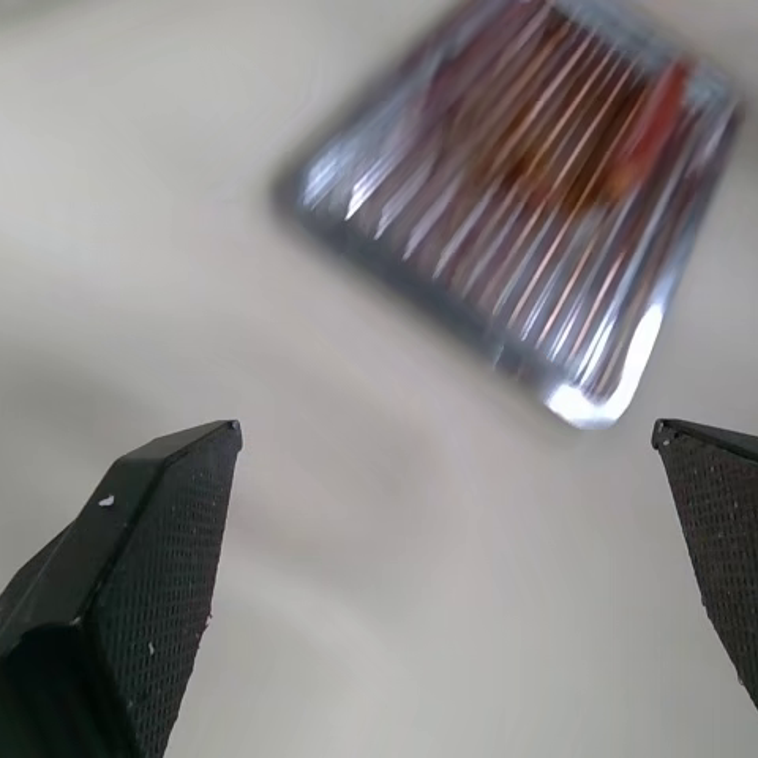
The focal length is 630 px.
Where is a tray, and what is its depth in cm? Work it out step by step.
Position in the image: (520, 237)
Edges: (397, 64), (680, 274)
Apparent size = √((680 − 397)² + (274 − 64)²) = 352 px
Real size ≈ 14.3 cm
Depth = focal length × real size ÷ apparent size = 630 × 14.3 ÷ 352 = 25.6 cm
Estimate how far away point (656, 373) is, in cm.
23.1
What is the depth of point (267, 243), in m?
0.198
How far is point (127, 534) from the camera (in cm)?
6.5
